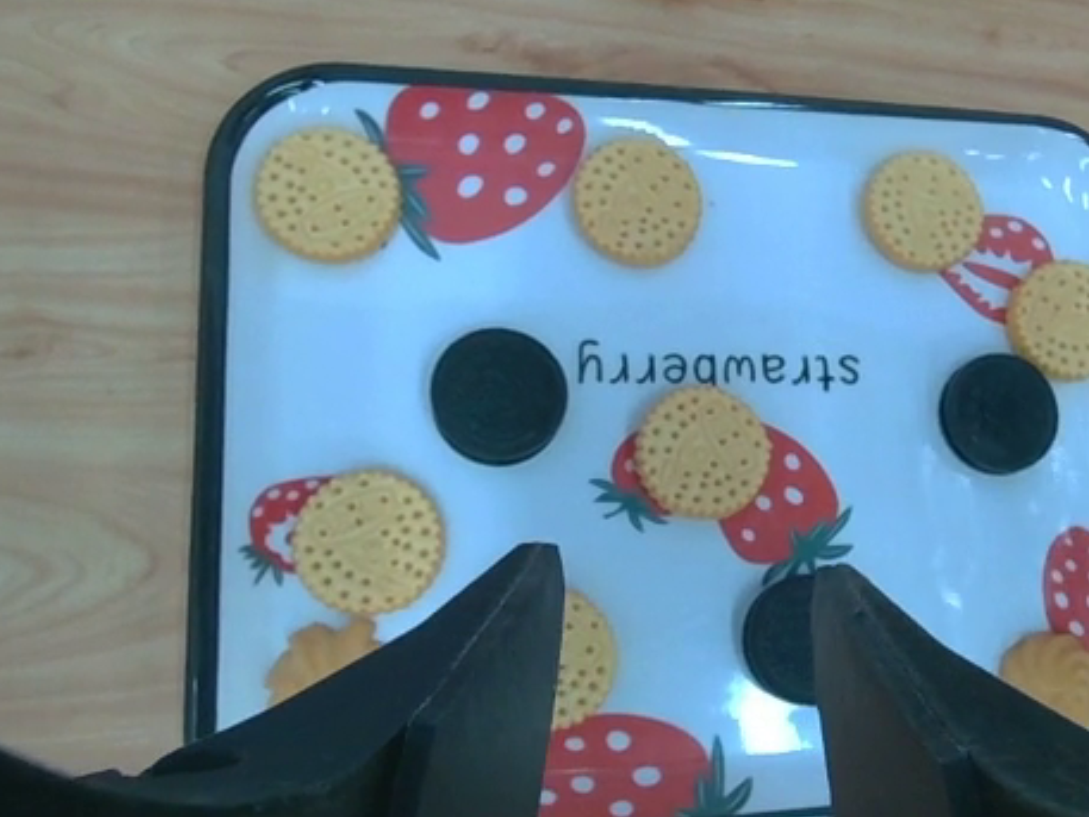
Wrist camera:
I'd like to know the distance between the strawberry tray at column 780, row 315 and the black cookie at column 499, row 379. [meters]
0.109m

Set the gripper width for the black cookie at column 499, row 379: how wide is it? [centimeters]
4.6cm

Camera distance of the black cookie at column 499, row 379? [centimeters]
35.8cm

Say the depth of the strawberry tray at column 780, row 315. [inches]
15.3in

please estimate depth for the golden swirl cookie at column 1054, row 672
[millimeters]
379mm

